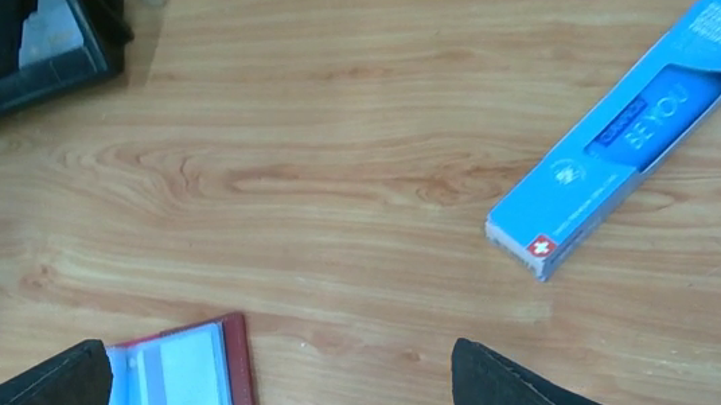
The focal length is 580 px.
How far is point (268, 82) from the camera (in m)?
0.405
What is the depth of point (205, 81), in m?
0.425
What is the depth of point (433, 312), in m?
0.318
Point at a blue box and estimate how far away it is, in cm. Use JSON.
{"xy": [706, 55], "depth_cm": 27.7}
